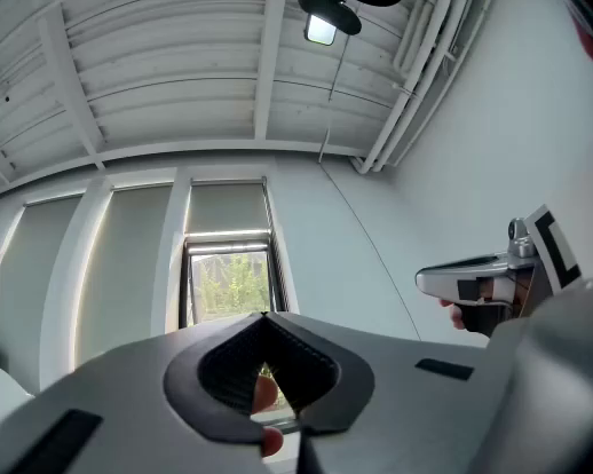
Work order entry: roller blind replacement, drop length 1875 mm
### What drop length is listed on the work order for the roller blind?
1875 mm

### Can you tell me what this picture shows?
A wide-angle view looks up past a gripper at a white room with tall windows, exposed ceiling beams and pipes, and a hand holding a device on the right.

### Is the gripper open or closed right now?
The gripper looks partly open, with a gap between its dark jaws.

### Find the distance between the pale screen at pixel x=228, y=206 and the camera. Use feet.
The camera is 4.7 feet from the pale screen at pixel x=228, y=206.

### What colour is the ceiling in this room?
White

